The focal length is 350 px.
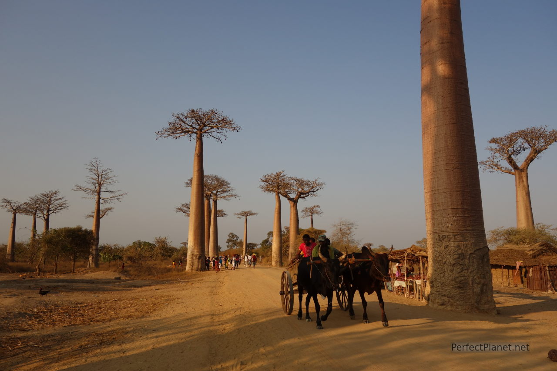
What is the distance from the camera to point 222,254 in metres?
60.5

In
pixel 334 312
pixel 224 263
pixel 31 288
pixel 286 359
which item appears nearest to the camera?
pixel 286 359

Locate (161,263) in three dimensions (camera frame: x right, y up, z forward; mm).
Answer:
(-11858, -7920, 34938)

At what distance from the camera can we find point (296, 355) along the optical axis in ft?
15.7

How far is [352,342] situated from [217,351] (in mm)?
2063

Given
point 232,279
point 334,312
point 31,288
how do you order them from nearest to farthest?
point 334,312 → point 31,288 → point 232,279

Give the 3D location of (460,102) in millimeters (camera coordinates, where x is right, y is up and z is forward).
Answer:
(4584, 2097, 8719)

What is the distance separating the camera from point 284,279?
8070 millimetres

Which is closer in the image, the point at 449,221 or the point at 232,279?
the point at 449,221

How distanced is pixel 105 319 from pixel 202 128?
62.8 feet

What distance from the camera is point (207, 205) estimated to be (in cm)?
4016

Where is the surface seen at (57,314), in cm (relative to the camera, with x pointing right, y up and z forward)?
(-552, -322, 863)

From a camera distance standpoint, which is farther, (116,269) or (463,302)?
(116,269)

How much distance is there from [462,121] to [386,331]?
5708 millimetres

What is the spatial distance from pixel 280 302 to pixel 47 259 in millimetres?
19772

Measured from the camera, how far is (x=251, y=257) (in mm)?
31438

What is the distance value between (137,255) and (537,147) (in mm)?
34453

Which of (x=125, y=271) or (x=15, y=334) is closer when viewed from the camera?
(x=15, y=334)

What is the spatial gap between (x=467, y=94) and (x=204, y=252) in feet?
68.9

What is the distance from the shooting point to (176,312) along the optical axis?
8.85m

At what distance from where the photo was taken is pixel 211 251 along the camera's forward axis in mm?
41219

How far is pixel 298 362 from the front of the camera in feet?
14.9

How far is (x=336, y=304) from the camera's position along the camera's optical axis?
8.90 metres
